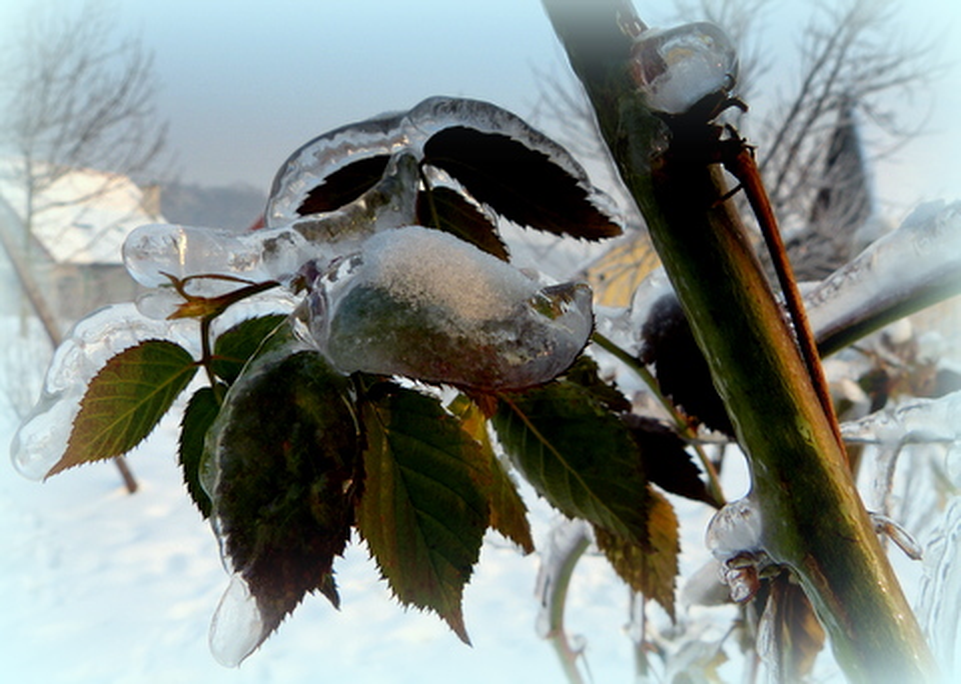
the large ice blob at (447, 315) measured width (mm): 20
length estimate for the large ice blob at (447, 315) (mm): 40
